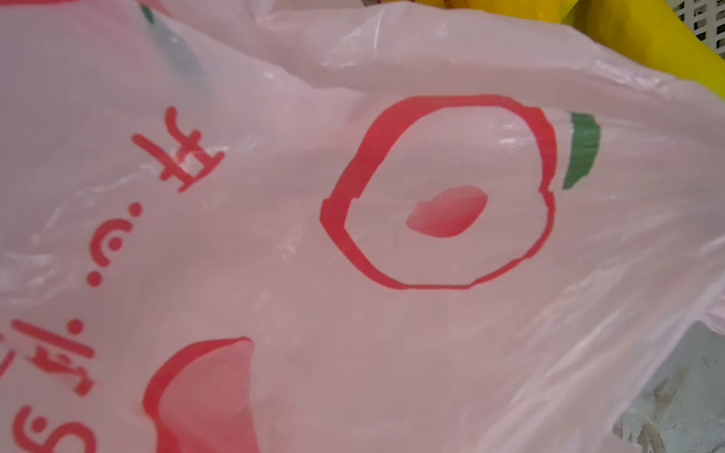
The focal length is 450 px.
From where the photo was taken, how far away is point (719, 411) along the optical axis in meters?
0.467

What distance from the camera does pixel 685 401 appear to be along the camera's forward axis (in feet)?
1.468

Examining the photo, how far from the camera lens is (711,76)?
0.316 m

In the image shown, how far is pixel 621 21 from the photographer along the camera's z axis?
0.344 meters

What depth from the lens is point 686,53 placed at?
1.048 feet
